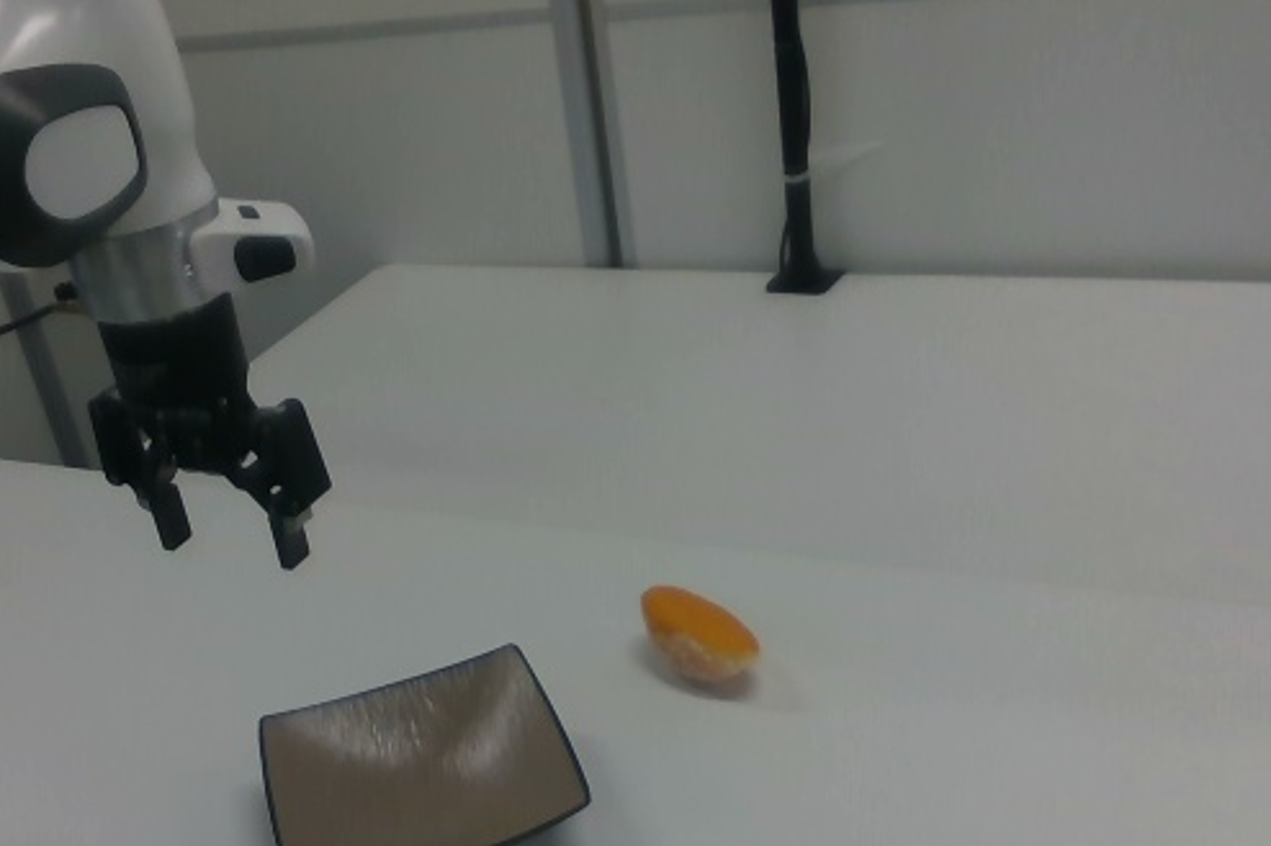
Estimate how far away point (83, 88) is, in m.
0.73
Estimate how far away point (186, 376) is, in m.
0.85
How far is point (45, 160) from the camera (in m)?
0.71
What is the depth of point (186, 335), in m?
0.84
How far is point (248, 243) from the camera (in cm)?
83.0
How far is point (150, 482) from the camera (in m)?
0.94
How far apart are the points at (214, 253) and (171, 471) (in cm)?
17.3
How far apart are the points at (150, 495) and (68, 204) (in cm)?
24.8
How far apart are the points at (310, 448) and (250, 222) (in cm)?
12.9
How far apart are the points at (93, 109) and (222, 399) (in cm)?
18.8
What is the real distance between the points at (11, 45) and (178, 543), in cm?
33.5
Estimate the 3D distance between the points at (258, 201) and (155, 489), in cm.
18.7
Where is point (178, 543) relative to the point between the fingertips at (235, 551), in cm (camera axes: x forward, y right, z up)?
1.9, -3.8, 0.5
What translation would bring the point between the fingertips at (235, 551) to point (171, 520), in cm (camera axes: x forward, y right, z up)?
1.0, -4.1, 1.9
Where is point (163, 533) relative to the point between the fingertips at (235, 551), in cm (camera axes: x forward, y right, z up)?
0.7, -4.5, 1.1
